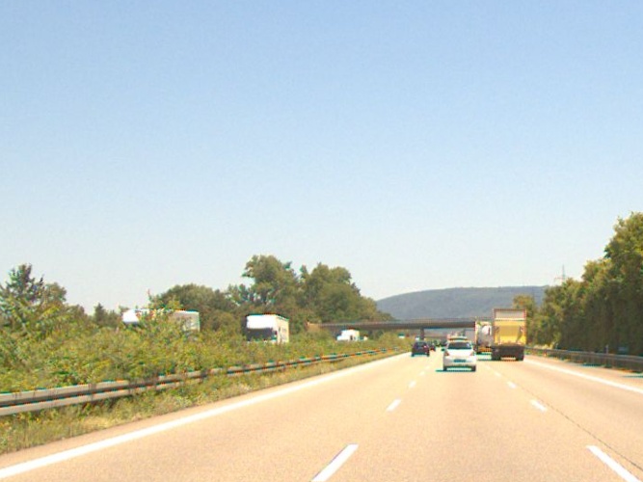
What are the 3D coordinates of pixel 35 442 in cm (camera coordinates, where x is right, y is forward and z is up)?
(-406, 2265, -276)

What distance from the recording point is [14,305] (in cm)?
2916

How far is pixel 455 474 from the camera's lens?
17.7 meters

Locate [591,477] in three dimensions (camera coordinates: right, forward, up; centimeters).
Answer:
(302, 1713, -252)

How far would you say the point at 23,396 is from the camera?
23.9 m

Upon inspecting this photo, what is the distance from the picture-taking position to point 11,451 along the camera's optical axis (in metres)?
21.6

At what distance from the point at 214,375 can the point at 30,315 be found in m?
12.8

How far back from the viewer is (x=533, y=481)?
55.3ft

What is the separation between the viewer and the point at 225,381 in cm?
4164

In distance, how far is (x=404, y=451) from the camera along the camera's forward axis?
70.3ft

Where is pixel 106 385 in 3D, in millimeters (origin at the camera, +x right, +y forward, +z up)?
(-3984, 29557, -2581)

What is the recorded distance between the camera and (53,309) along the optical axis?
3004cm

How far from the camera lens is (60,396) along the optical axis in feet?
86.6
